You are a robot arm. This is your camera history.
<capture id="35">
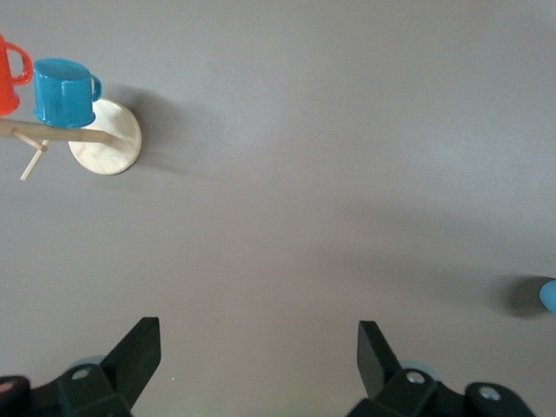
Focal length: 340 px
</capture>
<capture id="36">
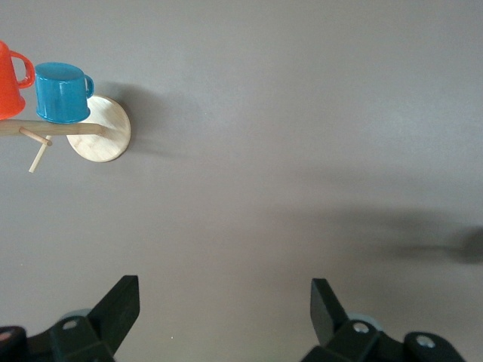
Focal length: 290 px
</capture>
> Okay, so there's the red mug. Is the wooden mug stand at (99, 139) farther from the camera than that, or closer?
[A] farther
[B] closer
[A] farther
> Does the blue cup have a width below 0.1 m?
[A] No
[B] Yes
[B] Yes
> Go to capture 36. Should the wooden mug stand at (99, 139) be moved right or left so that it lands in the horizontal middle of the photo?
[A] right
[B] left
[A] right
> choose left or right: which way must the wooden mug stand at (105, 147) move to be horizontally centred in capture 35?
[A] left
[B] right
[B] right
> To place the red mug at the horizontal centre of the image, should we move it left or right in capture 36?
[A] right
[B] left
[A] right
